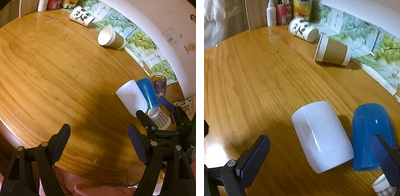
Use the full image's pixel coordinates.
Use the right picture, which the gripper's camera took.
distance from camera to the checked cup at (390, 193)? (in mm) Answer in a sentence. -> Seen from the camera, the checked cup at (390, 193) lies at a depth of 107 millimetres.
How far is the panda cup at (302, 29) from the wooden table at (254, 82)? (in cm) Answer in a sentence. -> The wooden table at (254, 82) lies at a distance from the panda cup at (302, 29) of about 22.0 centimetres.
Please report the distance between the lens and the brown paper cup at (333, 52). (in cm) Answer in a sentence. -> The depth of the brown paper cup at (333, 52) is 27.4 centimetres.
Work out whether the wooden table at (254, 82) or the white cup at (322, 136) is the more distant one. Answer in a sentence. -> From the camera's viewpoint, the farther of the wooden table at (254, 82) and the white cup at (322, 136) is the wooden table.
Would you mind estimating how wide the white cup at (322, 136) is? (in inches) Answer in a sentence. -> The estimated width of the white cup at (322, 136) is 2.4 inches.
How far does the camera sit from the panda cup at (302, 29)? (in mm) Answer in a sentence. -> The distance from the camera to the panda cup at (302, 29) is 343 millimetres.
